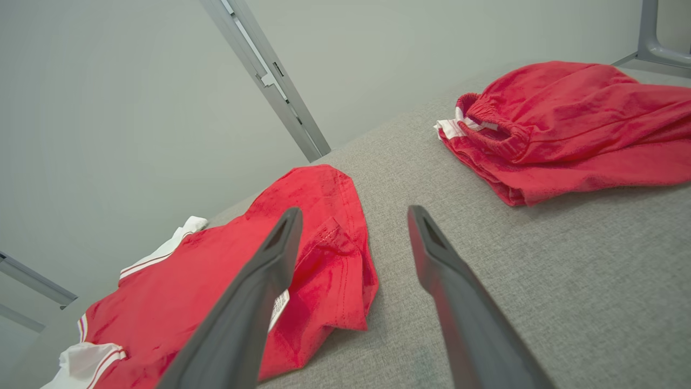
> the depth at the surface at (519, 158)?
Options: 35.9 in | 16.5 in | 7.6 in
7.6 in
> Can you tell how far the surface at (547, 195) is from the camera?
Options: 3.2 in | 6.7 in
6.7 in
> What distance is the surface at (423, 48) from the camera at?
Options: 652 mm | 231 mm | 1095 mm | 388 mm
652 mm
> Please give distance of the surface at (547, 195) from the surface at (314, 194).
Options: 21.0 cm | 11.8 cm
21.0 cm
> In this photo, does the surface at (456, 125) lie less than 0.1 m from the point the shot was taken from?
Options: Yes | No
No
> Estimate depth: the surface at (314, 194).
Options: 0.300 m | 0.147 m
0.300 m
